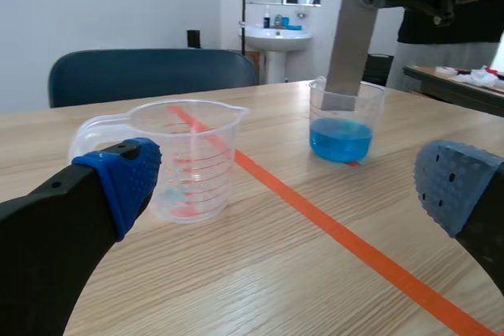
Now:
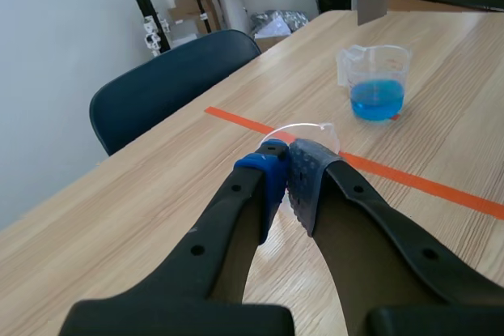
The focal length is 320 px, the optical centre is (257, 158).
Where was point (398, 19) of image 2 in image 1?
[408, 99]
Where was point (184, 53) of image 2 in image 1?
[182, 55]
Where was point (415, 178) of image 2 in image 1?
[337, 226]
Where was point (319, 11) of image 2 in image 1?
hidden
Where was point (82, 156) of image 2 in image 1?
hidden
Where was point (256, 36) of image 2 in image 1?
hidden
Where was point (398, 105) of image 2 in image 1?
[361, 152]
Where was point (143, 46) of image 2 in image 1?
hidden
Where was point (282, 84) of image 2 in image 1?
[258, 109]
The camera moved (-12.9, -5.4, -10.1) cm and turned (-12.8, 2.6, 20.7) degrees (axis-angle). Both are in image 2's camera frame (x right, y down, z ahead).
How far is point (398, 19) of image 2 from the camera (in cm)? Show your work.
In image 1: (408, 99)
Lens distortion: small
Corrected for the turn = (408, 99) rotated by (12.8, -2.6, -20.7) degrees = (357, -28)
Parallax in y = -28 − 19 = -47 px
Pixels from centre = -28 − 158 = -186 px
Depth = (focal length × move down − pixels from centre × move ahead) / parallax = (320 × (-5.4) − (-186) × (-10.1)) / (-47) = (-1728 − 1878.6) / (-47) = -3606.6 / (-47) = 76.7 cm
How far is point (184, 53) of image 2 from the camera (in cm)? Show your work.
In image 1: (182, 55)
Lens distortion: small
Corrected for the turn = (182, 55) rotated by (12.8, -2.6, -20.7) degrees = (110, 9)
Parallax in x = 110 − 184 = -74 px
Pixels from centre = 110 − 257 = -147 px
Depth = (focal length × move right − pixels from centre × move ahead) / parallax = (320 × (-12.9) − (-147) × (-10.1)) / (-74) = (-4128 − 1484.7) / (-74) = -5612.7 / (-74) = 75.8 cm
